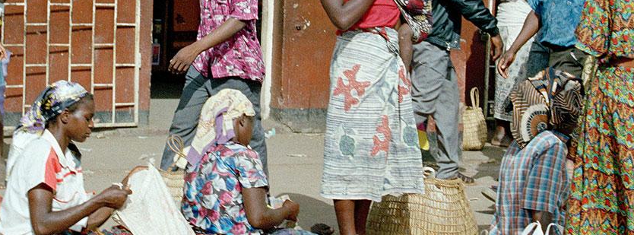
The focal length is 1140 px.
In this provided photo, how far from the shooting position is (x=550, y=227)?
5.53 metres

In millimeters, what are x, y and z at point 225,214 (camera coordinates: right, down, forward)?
(-453, 477, 5608)

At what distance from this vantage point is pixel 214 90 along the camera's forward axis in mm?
6505

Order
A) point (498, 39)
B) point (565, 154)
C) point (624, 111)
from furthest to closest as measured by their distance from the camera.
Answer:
point (498, 39) → point (565, 154) → point (624, 111)

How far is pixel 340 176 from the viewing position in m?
5.78

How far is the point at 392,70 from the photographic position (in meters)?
5.80

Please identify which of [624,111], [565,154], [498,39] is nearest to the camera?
[624,111]

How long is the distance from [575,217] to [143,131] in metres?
5.32

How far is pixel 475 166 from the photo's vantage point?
918 centimetres

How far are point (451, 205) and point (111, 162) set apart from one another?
10.7 ft

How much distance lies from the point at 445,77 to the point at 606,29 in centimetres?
279

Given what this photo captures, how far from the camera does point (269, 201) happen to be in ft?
19.7

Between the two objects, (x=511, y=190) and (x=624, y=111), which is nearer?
(x=624, y=111)

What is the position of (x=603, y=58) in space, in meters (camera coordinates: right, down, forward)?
(1.26, -0.26, 5.10)

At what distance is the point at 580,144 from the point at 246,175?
1.56m

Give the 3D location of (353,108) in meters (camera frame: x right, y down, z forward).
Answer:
(0.18, -0.05, 5.74)

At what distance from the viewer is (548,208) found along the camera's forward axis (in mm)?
5921

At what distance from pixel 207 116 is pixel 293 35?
4471 millimetres

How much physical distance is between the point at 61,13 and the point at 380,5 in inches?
165

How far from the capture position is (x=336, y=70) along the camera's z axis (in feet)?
19.0

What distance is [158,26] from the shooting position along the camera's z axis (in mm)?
13845

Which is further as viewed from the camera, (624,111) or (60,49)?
(60,49)

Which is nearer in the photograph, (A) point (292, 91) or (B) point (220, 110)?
(B) point (220, 110)
